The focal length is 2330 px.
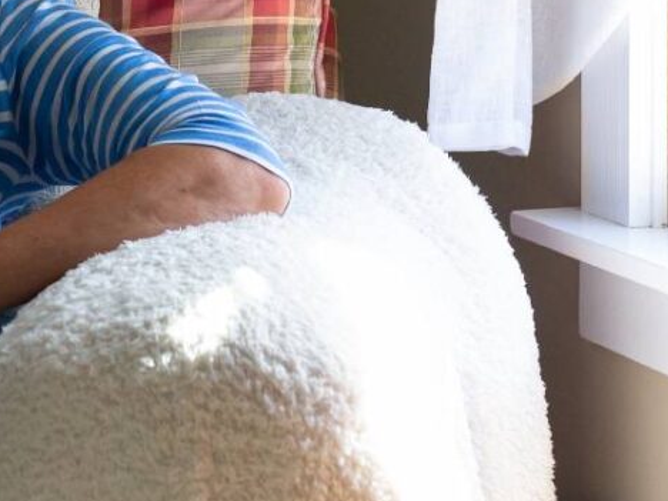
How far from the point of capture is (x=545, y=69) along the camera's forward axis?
74.8 inches

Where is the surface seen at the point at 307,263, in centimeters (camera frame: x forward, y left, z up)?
(133, 2, -1)

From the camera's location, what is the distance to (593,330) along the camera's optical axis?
2.10 meters

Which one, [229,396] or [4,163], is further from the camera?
[4,163]

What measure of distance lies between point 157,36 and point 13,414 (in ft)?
2.87

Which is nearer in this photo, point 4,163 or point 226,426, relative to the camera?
point 226,426

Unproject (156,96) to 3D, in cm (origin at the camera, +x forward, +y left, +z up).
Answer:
(165, 13, 11)

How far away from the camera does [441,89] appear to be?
194 cm

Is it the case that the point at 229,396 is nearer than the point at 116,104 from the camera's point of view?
Yes

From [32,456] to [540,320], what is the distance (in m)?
1.14

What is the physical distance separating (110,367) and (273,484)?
0.11 metres

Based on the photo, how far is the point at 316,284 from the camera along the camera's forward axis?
128cm

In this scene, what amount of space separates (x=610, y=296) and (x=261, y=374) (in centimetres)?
93

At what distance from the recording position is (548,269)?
7.38 feet

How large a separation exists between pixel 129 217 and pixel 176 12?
1.74 ft

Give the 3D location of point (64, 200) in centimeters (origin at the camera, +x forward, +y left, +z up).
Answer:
(159, 18, 3)

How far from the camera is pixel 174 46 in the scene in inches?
80.5

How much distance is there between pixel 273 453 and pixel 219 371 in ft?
0.17

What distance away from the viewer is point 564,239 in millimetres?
2067

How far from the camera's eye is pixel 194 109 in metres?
1.64

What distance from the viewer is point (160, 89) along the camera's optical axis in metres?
1.66
